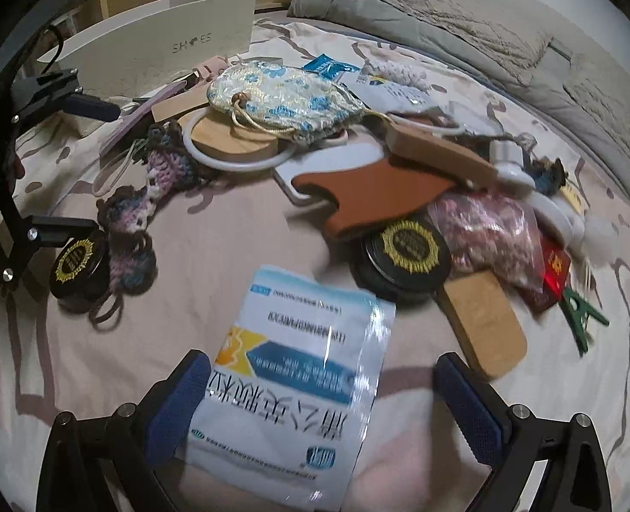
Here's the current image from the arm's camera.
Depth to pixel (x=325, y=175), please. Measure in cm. 13.7
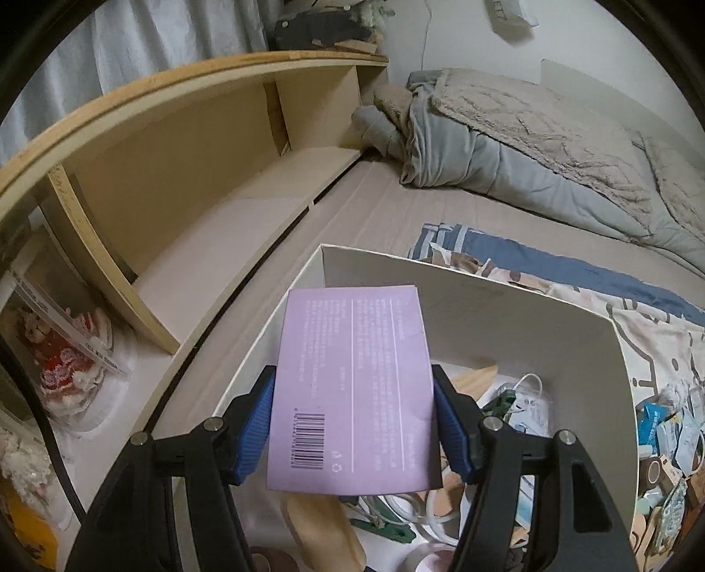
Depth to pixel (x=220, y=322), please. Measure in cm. 33.7
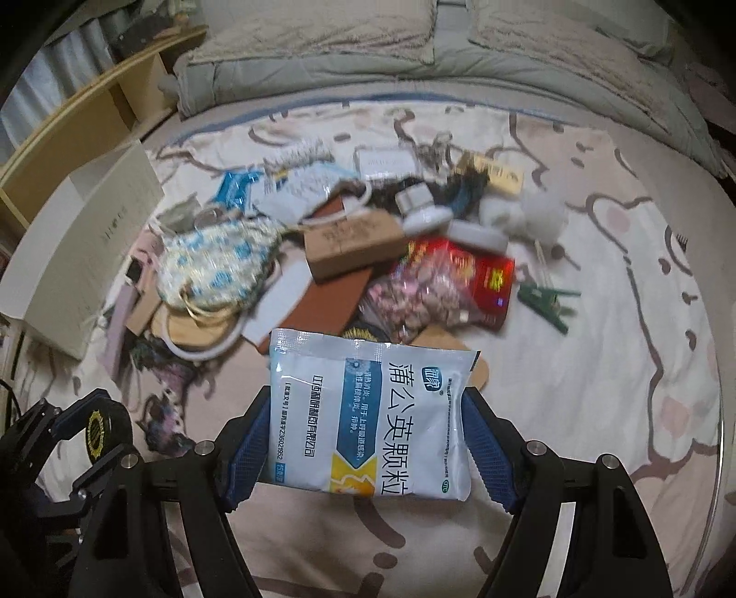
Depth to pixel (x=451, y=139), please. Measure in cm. 29.4
